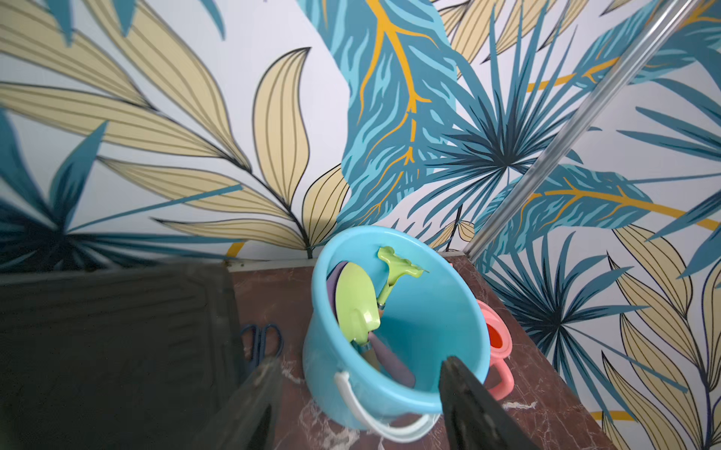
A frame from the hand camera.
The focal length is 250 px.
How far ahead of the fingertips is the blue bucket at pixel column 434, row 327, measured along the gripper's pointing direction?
About 7.9 in along the axis.

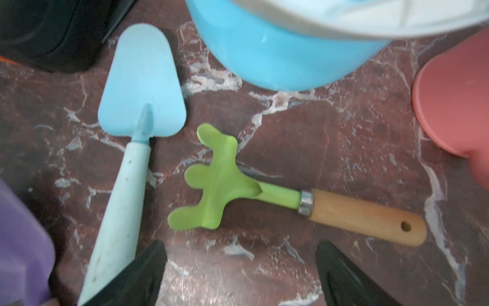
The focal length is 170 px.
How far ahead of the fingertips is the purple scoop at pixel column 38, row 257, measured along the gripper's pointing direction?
About 0.8 in along the axis.

